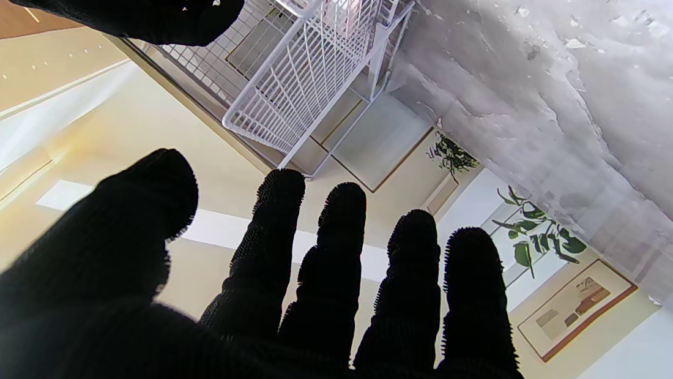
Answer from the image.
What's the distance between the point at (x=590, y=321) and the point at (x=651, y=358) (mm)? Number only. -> 81
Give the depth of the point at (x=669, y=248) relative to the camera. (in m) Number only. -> 0.329
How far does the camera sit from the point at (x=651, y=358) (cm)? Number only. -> 49.1
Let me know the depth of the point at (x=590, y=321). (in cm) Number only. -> 51.8
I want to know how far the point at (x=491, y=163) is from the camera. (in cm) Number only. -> 46.7
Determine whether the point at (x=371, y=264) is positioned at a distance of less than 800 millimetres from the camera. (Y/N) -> Y
